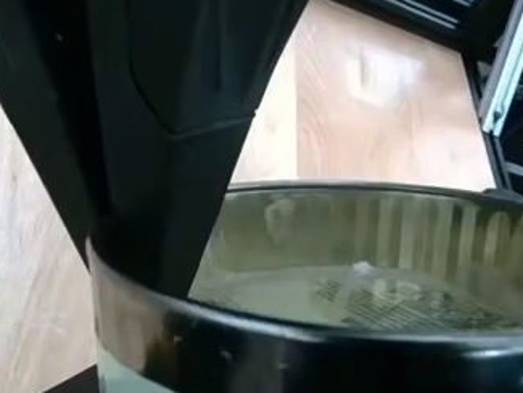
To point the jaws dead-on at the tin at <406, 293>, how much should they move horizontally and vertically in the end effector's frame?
right: 0.020m / up: 0.007m
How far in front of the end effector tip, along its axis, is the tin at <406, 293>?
0.018m
